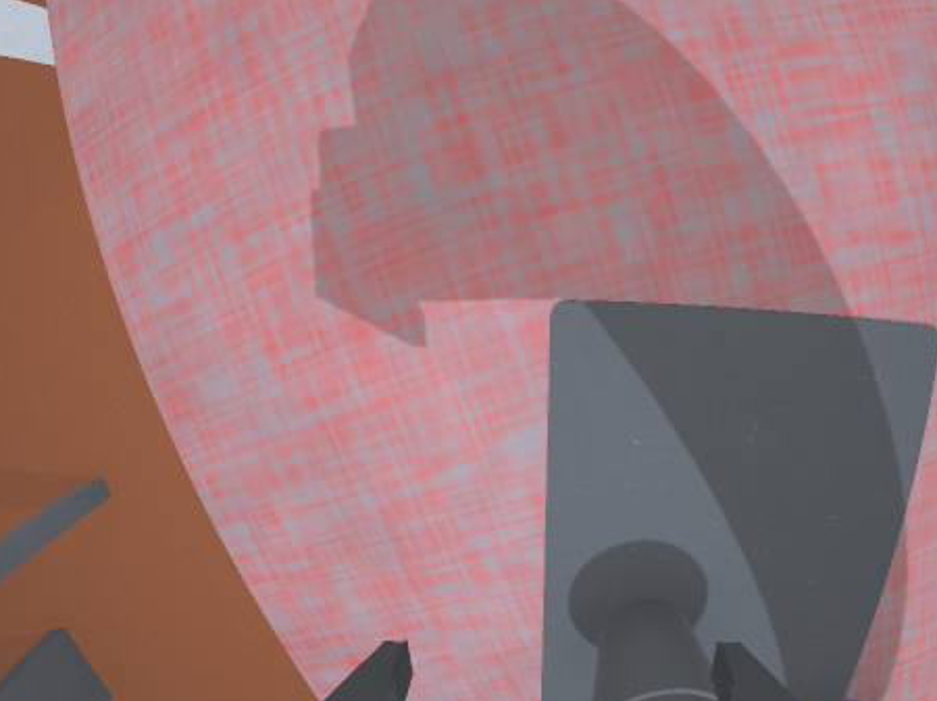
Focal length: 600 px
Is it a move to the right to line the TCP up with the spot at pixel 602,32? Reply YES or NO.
YES
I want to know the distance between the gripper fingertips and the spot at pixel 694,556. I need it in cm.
18.1
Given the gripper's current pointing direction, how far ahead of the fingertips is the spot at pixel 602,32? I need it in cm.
16.0
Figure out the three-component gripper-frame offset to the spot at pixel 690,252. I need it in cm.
5.9 right, 9.8 up and 15.8 forward
